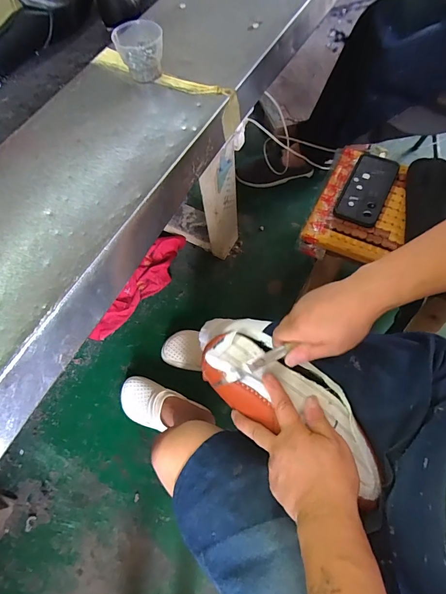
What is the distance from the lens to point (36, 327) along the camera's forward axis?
1.103 feet

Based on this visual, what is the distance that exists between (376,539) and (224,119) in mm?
520

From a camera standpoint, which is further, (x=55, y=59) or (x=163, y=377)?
(x=163, y=377)

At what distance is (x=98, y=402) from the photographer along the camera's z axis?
3.279 ft

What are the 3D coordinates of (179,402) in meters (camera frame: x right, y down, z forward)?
(-0.112, 0.272, 0.898)

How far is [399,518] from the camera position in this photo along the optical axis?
12.99 inches

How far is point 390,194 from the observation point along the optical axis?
671 millimetres

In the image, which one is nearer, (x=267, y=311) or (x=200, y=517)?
(x=200, y=517)

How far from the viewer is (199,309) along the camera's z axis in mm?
1121

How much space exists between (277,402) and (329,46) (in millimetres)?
1740

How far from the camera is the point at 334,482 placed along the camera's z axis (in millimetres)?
342

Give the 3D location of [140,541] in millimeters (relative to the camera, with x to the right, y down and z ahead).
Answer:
(-204, 602, 856)

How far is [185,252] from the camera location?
1191mm

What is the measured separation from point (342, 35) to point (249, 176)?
884 mm

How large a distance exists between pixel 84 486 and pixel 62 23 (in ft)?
3.337

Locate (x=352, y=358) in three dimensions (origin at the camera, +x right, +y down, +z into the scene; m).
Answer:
(0.165, 0.079, 0.445)

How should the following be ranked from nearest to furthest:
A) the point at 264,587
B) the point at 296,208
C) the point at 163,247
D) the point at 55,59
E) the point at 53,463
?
the point at 264,587, the point at 55,59, the point at 53,463, the point at 163,247, the point at 296,208

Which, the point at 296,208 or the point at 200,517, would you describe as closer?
the point at 200,517

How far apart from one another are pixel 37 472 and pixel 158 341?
0.472 meters

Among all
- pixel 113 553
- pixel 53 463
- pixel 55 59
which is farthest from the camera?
pixel 53 463

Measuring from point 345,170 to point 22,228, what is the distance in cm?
60.2

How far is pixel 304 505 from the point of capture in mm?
336

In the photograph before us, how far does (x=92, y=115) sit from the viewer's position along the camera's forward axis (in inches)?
17.81
